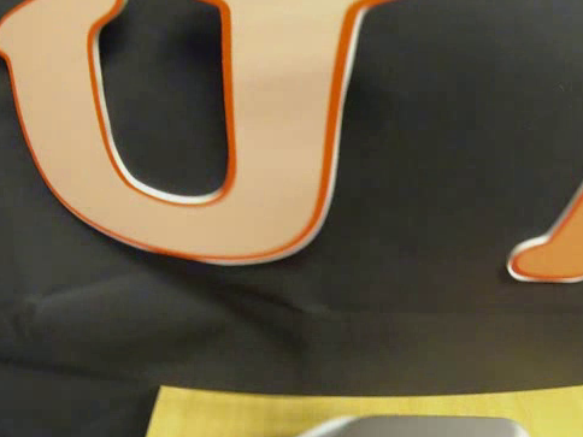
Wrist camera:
**Question:** Compute the depth of pixel (290,161) in camera coordinates. In meters, please. Tell me briefly.
**Answer:** About 0.260 m.

**Question:** Compute the depth of pixel (313,147) in camera coordinates. In meters, please. Tell me briefly.
**Answer:** About 0.250 m.

**Question:** Compute the depth of pixel (519,271) in camera coordinates. In meters, please. Tell me briefly.
**Answer:** About 0.321 m.

**Question:** Compute the depth of pixel (553,323) in camera coordinates. In meters, please. Tell me briefly.
**Answer:** About 0.391 m.

